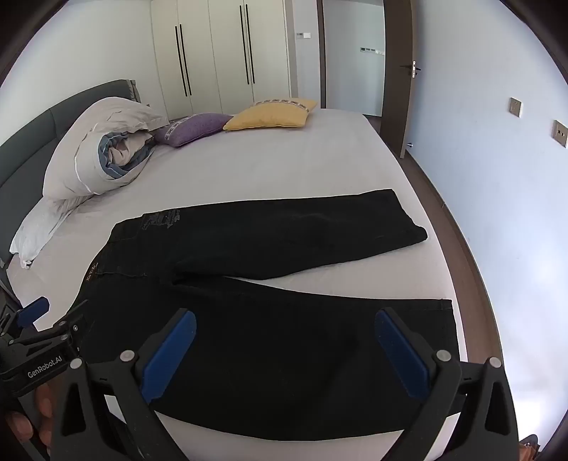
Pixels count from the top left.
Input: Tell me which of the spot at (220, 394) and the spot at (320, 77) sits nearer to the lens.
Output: The spot at (220, 394).
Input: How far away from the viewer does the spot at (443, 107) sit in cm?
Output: 111.3cm.
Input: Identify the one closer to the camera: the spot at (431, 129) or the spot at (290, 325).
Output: The spot at (290, 325).
